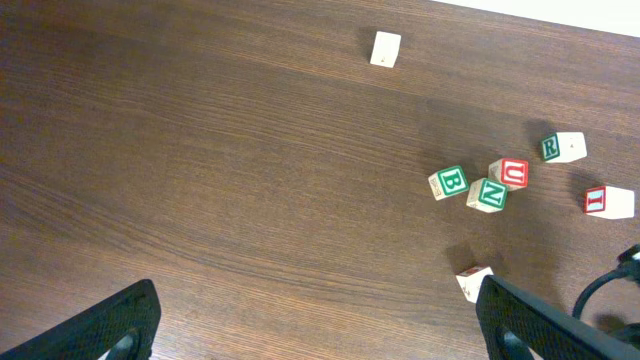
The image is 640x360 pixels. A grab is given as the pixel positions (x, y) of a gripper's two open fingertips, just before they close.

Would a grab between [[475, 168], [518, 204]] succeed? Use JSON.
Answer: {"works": true}

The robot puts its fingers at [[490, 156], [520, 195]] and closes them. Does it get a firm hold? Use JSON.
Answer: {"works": true}

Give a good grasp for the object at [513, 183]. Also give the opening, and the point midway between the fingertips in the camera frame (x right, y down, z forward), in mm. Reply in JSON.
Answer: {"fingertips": [[475, 172], [506, 203]], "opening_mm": 51, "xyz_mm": [205, 8, 390]}

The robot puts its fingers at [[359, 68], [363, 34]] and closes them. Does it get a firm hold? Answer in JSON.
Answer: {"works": false, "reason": "misses"}

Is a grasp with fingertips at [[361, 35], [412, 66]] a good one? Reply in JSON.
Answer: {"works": true}

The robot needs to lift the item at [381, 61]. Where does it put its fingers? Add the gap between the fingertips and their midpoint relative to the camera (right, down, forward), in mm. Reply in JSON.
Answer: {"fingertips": [[364, 50], [403, 58]], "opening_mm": 52, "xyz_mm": [84, -168, 430]}

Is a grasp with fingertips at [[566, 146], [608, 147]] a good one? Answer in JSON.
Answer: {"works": false, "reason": "finger_hits_object"}

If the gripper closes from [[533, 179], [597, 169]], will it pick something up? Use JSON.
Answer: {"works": false, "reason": "slips"}

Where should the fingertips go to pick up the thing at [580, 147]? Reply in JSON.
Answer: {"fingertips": [[526, 156], [588, 146]]}

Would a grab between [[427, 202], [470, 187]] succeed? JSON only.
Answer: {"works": false, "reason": "blocked"}

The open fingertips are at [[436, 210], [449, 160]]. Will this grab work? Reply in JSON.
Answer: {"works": true}

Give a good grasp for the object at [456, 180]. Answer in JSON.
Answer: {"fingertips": [[434, 161], [454, 209]]}

